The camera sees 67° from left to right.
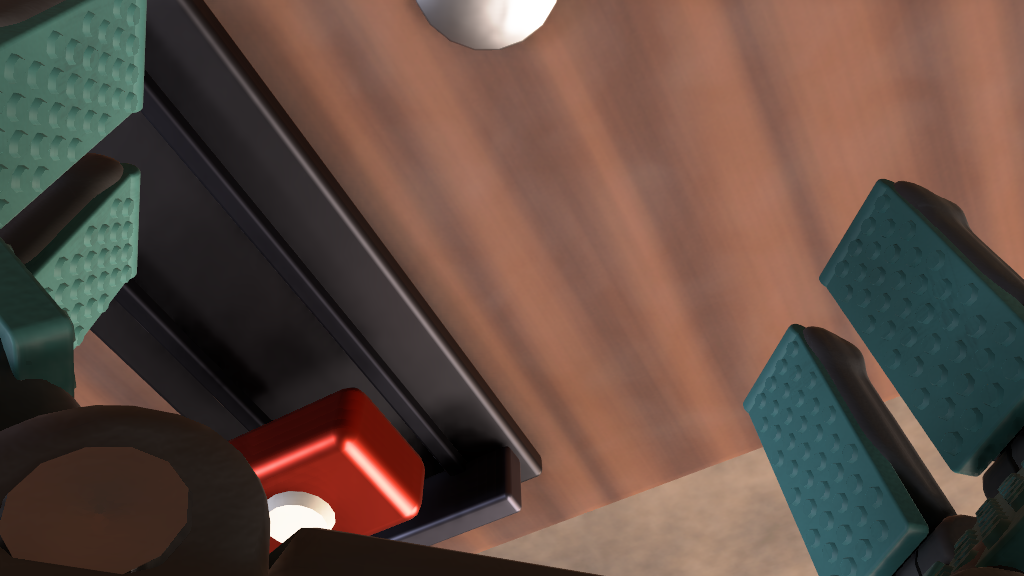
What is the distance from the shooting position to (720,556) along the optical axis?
161.4 centimetres

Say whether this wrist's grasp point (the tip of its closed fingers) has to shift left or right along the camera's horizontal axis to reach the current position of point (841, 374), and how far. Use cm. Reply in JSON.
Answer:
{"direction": "right", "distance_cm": 5.7}

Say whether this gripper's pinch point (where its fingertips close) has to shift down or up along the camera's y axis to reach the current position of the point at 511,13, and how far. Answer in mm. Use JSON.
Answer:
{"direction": "up", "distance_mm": 90}

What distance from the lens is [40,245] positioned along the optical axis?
99 millimetres

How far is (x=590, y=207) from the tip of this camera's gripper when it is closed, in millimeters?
221

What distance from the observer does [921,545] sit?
0.107 meters

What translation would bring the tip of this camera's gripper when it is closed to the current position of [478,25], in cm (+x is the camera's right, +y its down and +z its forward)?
(-1.0, -8.7, 16.0)

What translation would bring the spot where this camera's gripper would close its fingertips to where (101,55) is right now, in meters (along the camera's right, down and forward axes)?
(-0.049, -0.019, -0.031)

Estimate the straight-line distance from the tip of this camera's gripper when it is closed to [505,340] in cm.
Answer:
25.9

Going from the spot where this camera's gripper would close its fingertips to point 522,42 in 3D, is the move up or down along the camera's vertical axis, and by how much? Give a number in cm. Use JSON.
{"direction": "up", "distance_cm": 8.5}

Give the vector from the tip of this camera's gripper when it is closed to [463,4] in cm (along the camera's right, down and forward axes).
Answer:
(-1.5, -9.3, 15.5)

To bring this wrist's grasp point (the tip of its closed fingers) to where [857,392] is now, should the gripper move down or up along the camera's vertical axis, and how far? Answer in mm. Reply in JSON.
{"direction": "down", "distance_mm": 27}

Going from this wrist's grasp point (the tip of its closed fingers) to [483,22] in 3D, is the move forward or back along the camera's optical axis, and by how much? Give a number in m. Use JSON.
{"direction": "forward", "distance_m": 0.159}

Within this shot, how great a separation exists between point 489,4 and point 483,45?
17 mm

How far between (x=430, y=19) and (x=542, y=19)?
0.042 m

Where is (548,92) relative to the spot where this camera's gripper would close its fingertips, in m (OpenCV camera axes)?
(0.017, -0.069, 0.187)

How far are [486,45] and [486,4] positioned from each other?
0.054 ft

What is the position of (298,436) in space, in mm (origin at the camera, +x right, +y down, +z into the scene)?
(-87, 60, 316)

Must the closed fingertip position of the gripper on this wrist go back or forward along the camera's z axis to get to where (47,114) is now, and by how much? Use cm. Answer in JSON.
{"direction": "back", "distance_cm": 4.2}

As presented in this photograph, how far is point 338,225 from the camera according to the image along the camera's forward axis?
0.331 meters
